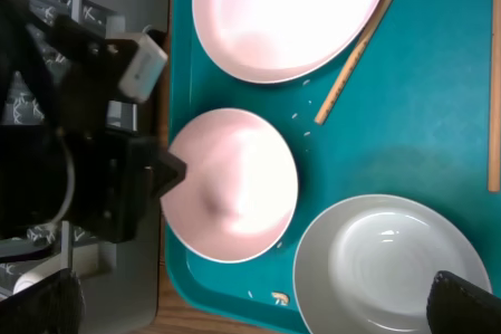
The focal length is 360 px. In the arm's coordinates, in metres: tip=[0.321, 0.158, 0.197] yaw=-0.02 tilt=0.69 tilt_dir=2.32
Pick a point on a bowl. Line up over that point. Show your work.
Bowl: pixel (379, 242)
Spot straight below the gripper: (387, 216)
Error right in the picture: about -0.007 m
Error up in the picture: about -0.020 m
Picture right, in the arm's axes = (cos(yaw), sin(yaw)) = (cos(-0.02), sin(-0.02)) = (1.000, -0.020)
Picture up, in the arm's axes = (-sin(yaw), cos(yaw)) = (0.020, 1.000)
Move = error right * picture right + error up * picture up = -0.007 * (1.000, -0.020) + (-0.020) * (0.020, 1.000) = (-0.007, -0.020) m
New position = tip + move = (0.321, 0.158) + (-0.007, -0.020) = (0.314, 0.138) m
Distance to move = sqrt((-0.007)^2 + (-0.020)^2) = 0.021 m
Lined up before the move (within 0.02 m)? 0.021 >= 0.02, so no
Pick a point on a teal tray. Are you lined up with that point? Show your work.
Teal tray: pixel (398, 143)
Spot straight below the gripper: (387, 216)
Error right in the picture: about 0.008 m
Error up in the picture: about 0.053 m
Picture right, in the arm's axes = (cos(yaw), sin(yaw)) = (cos(-0.02), sin(-0.02)) = (1.000, -0.020)
Picture up, in the arm's axes = (-sin(yaw), cos(yaw)) = (0.020, 1.000)
Move = error right * picture right + error up * picture up = 0.008 * (1.000, -0.020) + 0.053 * (0.020, 1.000) = (0.009, 0.053) m
New position = tip + move = (0.321, 0.158) + (0.009, 0.053) = (0.330, 0.211) m
Distance to move = sqrt(0.009^2 + 0.053^2) = 0.054 m
Lined up (within 0.02 m)? 0.054 >= 0.02, so no
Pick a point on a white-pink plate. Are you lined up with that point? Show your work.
White-pink plate: pixel (228, 208)
Spot straight below the gripper: (387, 216)
Error right in the picture: about -0.145 m
Error up in the picture: about -0.002 m
Picture right, in the arm's axes = (cos(yaw), sin(yaw)) = (cos(-0.02), sin(-0.02)) = (1.000, -0.020)
Picture up, in the arm's axes = (-sin(yaw), cos(yaw)) = (0.020, 1.000)
Move = error right * picture right + error up * picture up = -0.145 * (1.000, -0.020) + (-0.002) * (0.020, 1.000) = (-0.145, 0.001) m
New position = tip + move = (0.321, 0.158) + (-0.145, 0.001) = (0.176, 0.159) m
Distance to move = sqrt((-0.145)^2 + 0.001^2) = 0.145 m
Lined up (within 0.02 m)? 0.145 >= 0.02, so no
